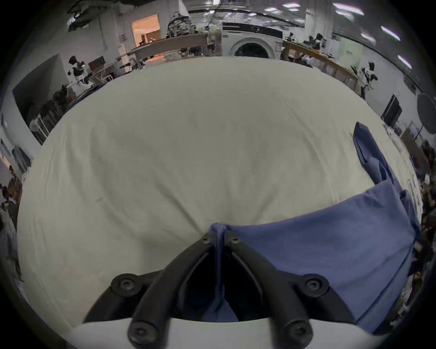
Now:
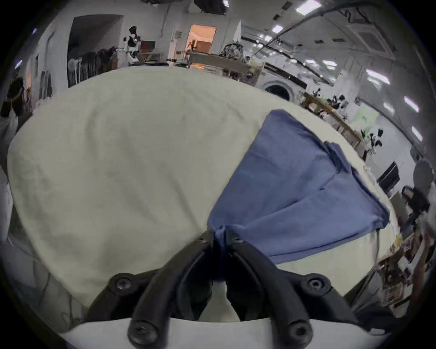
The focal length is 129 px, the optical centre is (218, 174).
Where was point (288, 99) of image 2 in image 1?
[266, 55]
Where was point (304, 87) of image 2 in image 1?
[279, 36]
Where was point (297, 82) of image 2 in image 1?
[269, 32]
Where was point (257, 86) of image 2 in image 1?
[224, 53]
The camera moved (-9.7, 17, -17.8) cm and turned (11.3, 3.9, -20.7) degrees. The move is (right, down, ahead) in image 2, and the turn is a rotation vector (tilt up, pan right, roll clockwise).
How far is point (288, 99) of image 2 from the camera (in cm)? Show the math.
Match in image 1: (266, 55)
Lens distortion: too large to triangulate
Depth ≈ 125.3 cm
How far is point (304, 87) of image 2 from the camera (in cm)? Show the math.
Match in image 1: (279, 36)
Lens distortion: too large to triangulate
Depth ≈ 107.6 cm
